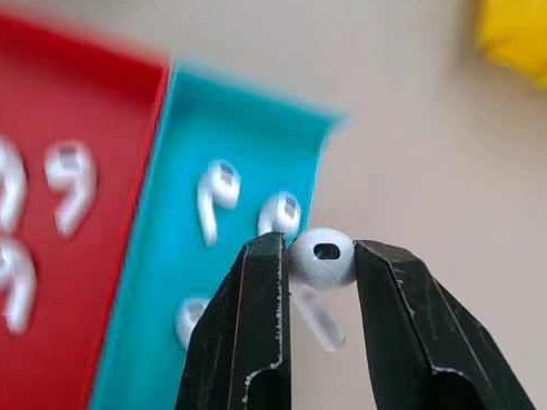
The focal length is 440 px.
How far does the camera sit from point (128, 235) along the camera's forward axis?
16.4 cm

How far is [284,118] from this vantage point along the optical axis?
0.619 ft

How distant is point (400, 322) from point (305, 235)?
0.041 meters

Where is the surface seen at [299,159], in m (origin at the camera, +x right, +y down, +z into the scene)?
(0.012, -0.021, 0.206)

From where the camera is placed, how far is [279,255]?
84 millimetres

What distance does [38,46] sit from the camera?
0.165 m

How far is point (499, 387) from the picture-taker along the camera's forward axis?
0.058m

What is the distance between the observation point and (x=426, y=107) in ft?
0.771

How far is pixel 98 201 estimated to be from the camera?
0.179m

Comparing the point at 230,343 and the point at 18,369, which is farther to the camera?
the point at 18,369

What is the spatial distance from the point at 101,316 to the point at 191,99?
9.4 cm

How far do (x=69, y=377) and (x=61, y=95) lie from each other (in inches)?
4.37

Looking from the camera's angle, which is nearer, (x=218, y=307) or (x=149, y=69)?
(x=218, y=307)

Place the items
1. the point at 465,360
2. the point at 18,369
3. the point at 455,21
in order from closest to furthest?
the point at 465,360
the point at 18,369
the point at 455,21

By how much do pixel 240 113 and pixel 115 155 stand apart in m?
0.055

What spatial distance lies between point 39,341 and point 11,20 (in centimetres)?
11.5

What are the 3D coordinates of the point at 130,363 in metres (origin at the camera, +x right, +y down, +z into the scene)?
(-0.057, 0.063, 0.173)

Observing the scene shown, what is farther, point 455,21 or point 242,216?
point 455,21

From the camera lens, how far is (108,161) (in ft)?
0.597

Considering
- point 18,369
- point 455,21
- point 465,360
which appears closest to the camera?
point 465,360

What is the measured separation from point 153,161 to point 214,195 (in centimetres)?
3.8

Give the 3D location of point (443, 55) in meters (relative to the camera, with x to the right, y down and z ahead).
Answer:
(0.094, -0.083, 0.243)

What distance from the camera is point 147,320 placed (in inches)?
7.00
